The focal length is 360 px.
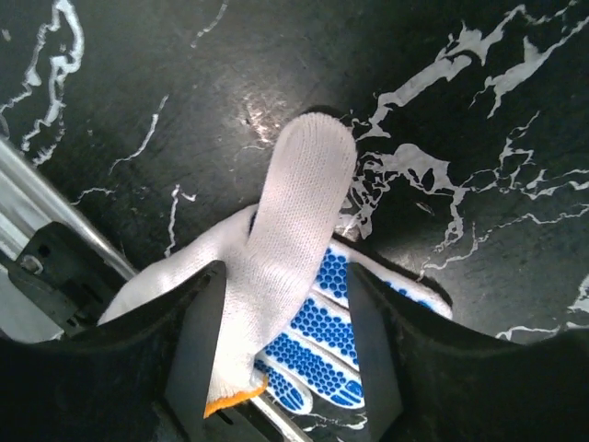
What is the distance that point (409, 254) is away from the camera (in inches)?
5.68

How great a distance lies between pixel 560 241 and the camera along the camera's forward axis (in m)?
0.124

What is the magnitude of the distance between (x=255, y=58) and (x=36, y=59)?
102mm

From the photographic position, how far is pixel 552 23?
0.098m

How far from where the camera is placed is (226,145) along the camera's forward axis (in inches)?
5.75

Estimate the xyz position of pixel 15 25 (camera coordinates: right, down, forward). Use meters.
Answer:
(-0.114, -0.083, 0.150)

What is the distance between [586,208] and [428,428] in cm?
9.7

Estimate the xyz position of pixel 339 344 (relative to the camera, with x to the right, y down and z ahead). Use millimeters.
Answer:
(25, 58, 173)

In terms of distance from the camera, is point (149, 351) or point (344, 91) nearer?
point (149, 351)

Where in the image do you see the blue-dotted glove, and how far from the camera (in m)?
(296, 259), 0.147 m

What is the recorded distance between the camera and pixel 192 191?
0.532ft

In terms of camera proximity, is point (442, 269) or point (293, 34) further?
point (442, 269)

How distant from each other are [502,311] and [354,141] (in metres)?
0.091

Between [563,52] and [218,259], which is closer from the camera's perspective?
[563,52]

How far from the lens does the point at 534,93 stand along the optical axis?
10.7cm

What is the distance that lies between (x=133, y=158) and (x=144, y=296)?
0.209 ft

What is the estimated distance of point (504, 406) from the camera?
0.151 ft

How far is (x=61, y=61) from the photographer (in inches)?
5.95
